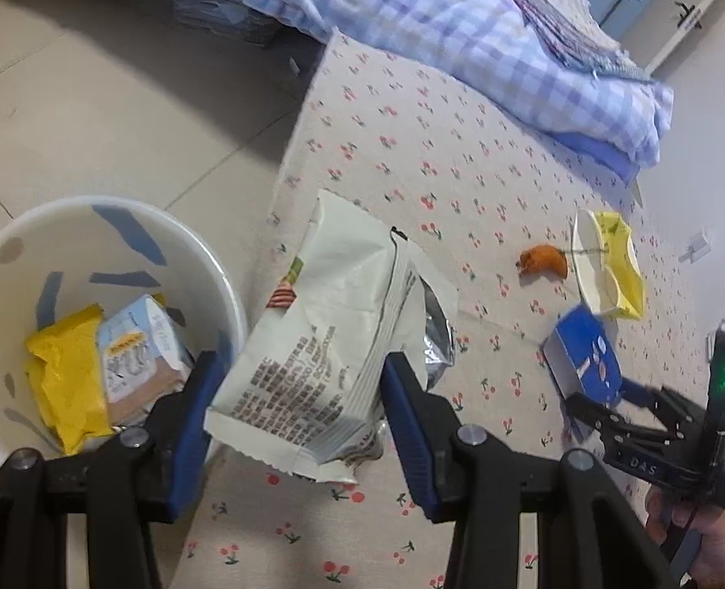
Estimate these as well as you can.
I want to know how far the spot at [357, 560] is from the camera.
~17.4 cm

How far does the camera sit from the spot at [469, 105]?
~40.2 cm

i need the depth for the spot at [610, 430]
~22.7 cm

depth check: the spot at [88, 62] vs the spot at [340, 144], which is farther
The spot at [88, 62]

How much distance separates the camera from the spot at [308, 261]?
~11.0 cm

